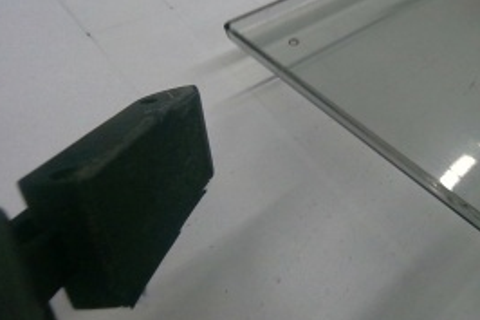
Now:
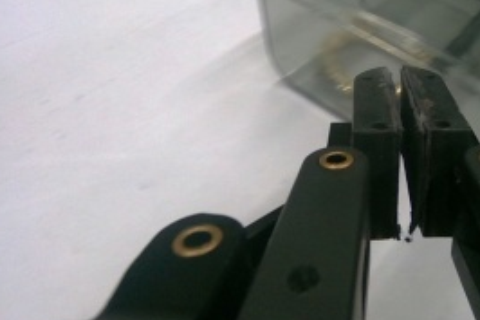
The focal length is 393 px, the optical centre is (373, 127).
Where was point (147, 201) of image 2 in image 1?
out of view
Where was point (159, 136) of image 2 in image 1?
out of view
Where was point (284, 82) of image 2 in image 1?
out of view
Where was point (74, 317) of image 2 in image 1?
out of view
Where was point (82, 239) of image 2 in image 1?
out of view
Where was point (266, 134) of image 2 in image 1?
out of view
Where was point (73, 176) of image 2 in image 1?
out of view
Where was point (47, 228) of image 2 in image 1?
out of view
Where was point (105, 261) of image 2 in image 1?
out of view
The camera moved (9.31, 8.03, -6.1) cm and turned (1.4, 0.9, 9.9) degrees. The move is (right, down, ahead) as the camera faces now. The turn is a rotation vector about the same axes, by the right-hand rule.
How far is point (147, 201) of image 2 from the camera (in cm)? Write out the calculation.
Match in image 1: out of view, so can't triangulate
Depth ≈ 12.6 cm
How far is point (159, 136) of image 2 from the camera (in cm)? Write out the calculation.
Match in image 1: out of view, so can't triangulate
Depth ≈ 14.2 cm
